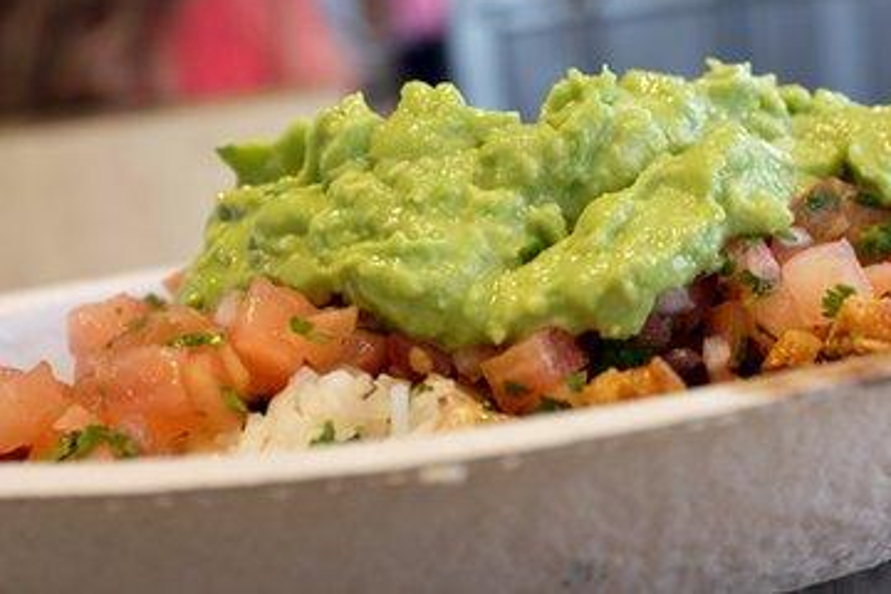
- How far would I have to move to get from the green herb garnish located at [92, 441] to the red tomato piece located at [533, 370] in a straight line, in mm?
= 59
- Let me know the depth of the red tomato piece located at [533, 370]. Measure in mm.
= 336
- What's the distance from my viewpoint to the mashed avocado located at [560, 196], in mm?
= 358
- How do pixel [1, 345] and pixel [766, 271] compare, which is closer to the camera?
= pixel [766, 271]
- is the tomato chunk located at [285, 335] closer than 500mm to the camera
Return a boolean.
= True
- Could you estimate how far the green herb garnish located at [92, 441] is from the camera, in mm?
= 343
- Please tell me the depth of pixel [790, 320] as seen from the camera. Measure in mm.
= 349
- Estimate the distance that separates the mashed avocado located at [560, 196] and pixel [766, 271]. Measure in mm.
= 30
